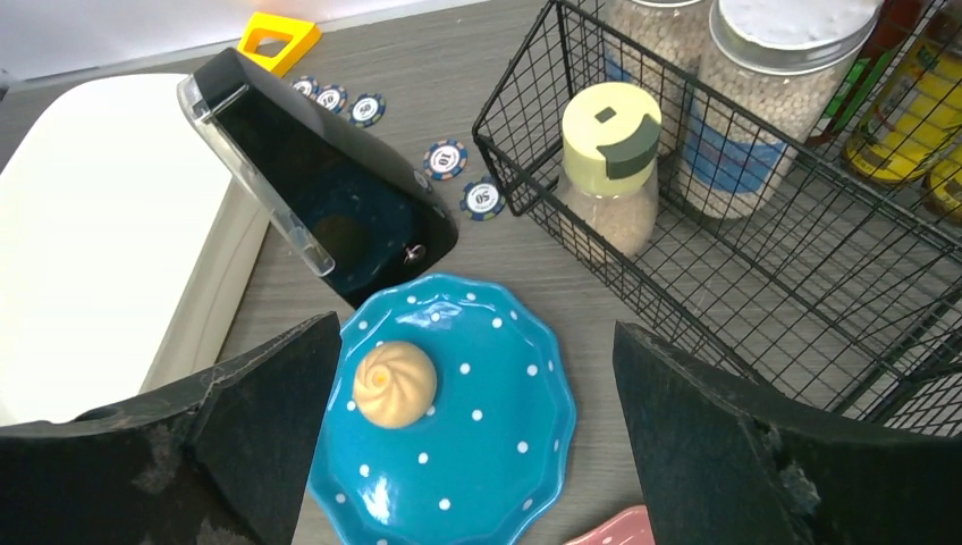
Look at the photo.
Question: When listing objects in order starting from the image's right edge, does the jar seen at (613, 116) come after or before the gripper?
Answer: Before.

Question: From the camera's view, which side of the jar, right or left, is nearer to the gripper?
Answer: Left.

